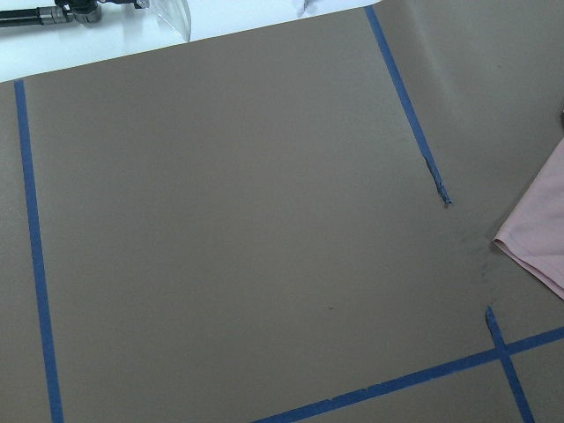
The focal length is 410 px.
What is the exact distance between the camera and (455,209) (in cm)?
41.8

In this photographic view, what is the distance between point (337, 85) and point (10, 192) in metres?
0.36

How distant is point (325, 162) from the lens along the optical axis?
1.405 ft

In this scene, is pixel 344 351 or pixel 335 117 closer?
pixel 344 351

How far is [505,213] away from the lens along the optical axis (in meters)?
0.42

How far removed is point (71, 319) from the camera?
38.0 cm

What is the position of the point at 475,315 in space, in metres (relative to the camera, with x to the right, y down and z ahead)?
(0.184, 0.096, 0.391)

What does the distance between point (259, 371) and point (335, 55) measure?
0.34m

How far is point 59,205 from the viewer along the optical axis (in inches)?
16.09

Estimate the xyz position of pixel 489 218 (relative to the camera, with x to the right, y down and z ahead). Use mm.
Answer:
(211, 4, 417)

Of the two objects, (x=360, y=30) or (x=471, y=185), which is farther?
(x=360, y=30)

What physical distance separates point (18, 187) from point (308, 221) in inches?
11.63

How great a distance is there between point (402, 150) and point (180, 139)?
0.769ft

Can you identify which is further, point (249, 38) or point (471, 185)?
point (249, 38)

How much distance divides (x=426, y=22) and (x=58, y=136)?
43.0cm

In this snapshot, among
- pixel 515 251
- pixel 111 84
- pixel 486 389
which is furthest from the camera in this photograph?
pixel 111 84

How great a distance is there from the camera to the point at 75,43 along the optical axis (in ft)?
1.83

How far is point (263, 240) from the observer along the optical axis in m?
0.41

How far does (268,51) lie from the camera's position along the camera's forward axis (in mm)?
462

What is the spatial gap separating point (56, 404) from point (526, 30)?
0.63m

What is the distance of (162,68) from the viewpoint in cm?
45.2

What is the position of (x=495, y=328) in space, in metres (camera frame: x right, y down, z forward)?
(0.202, 0.108, 0.388)

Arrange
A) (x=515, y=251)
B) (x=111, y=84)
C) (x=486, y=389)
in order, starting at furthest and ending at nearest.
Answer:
1. (x=111, y=84)
2. (x=515, y=251)
3. (x=486, y=389)
